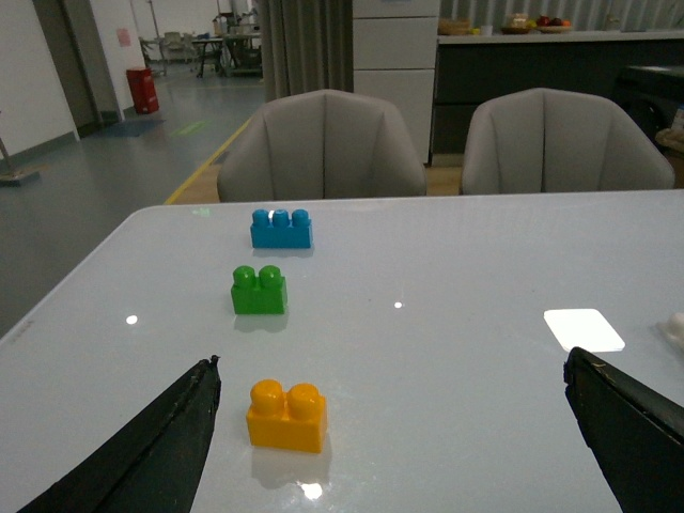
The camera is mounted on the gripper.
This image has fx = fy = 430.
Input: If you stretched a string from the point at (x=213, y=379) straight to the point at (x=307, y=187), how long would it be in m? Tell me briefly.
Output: 0.926 metres or so.
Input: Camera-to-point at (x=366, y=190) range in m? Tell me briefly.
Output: Somewhere near 0.994 metres.
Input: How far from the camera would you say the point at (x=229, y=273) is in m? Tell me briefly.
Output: It's roughly 0.646 metres from the lens.
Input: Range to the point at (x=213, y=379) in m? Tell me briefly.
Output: It's roughly 0.097 metres from the lens.
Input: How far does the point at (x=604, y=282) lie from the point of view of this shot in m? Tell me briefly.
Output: It's about 0.594 metres away.
